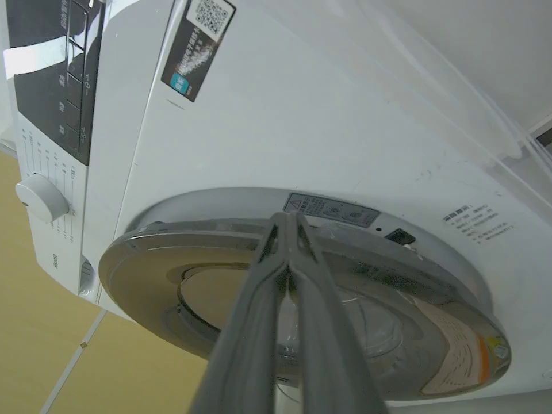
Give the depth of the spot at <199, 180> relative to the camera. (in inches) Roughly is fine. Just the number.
10
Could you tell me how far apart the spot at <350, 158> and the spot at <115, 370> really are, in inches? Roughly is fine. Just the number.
45
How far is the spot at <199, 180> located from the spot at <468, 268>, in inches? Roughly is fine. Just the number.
10
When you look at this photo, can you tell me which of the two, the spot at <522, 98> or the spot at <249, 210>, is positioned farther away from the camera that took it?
spot at <522, 98>
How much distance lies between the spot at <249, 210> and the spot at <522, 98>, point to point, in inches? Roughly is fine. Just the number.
28
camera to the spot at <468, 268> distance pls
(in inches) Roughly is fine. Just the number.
10
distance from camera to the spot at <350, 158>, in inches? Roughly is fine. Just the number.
8
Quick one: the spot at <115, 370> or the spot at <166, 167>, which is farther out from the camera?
spot at <115, 370>
